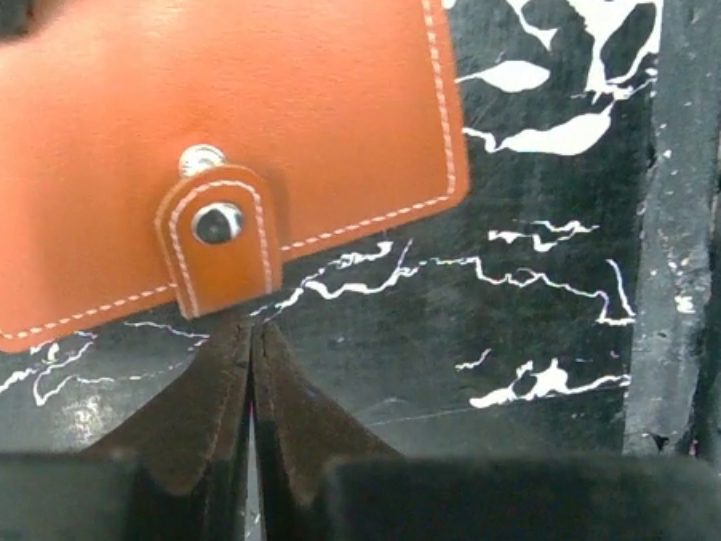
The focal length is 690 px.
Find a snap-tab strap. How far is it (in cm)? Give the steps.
Pixel: (218, 213)
Edges: (165, 255), (275, 220)
Span in the image = sqrt((275 - 165)^2 + (255 - 220)^2) = 115 px
Real span: about 2.1 cm
Distance from the camera = focal length * real span / span in the image = 690 * 2.1 / 115 = 12.6 cm
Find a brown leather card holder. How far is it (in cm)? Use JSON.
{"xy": [208, 127], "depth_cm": 12.9}
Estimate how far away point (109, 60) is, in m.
0.122
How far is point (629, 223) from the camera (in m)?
0.169
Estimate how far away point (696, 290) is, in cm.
18.9
